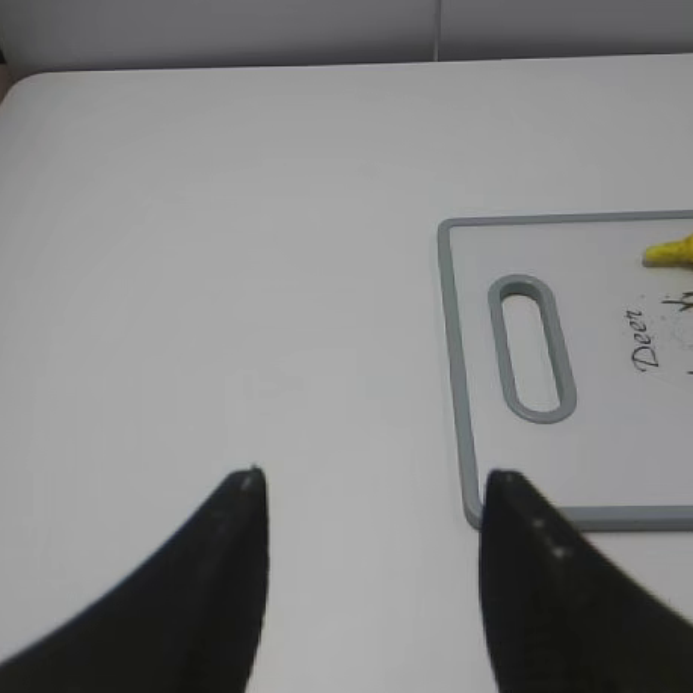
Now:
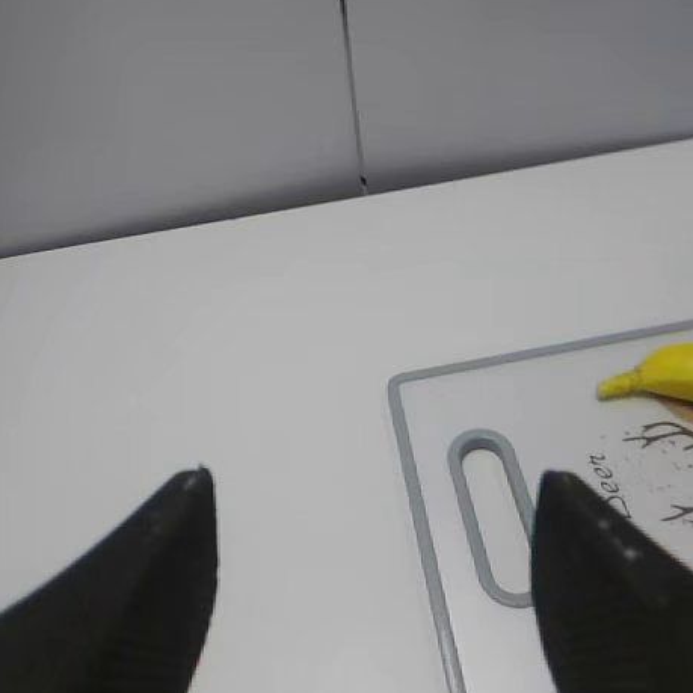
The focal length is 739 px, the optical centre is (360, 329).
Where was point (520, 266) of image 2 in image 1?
[585, 143]
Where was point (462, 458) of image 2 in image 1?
[503, 298]
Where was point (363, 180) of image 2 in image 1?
[435, 47]
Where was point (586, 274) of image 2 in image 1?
[650, 158]
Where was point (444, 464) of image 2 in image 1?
[484, 296]
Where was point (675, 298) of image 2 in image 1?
out of view
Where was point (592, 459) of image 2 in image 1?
[628, 314]
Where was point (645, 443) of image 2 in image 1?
[683, 307]
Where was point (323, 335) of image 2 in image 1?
[381, 179]
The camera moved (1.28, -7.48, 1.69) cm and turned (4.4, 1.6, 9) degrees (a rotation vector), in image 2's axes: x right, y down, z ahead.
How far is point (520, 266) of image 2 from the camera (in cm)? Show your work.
In image 1: (585, 143)
Lens distortion: small
Corrected for the turn = (585, 143) rotated by (-4.4, -1.6, -9) degrees = (532, 173)
Shift in y = 173 − 266 = -93 px
Pixels from centre = 173 − 329 = -156 px
Depth = (focal length × move down − pixels from centre × move ahead) ÷ shift = (739 × (-7.48) − (-156) × 1.69) ÷ (-93) = (-5527.72 − (-263.64)) ÷ (-93) = -5264.08 ÷ (-93) = 56.6 cm
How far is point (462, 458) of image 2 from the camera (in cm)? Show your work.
In image 1: (503, 298)
Lens distortion: small
Corrected for the turn = (503, 298) rotated by (-4.4, -1.6, -9) degrees = (479, 334)
Shift in y = 334 − 458 = -124 px
Pixels from centre = 334 − 329 = 5 px
Depth = (focal length × move down − pixels from centre × move ahead) ÷ shift = (739 × (-7.48) − 5 × 1.69) ÷ (-124) = (-5527.72 − 8.45) ÷ (-124) = -5536.17 ÷ (-124) = 44.6 cm
